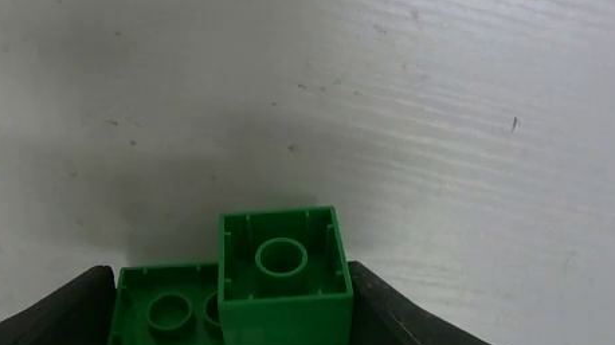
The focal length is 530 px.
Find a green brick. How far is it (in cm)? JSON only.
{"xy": [285, 282], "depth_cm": 12.6}
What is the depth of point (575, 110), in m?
0.140
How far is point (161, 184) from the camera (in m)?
0.155
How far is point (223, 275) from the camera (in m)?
0.124
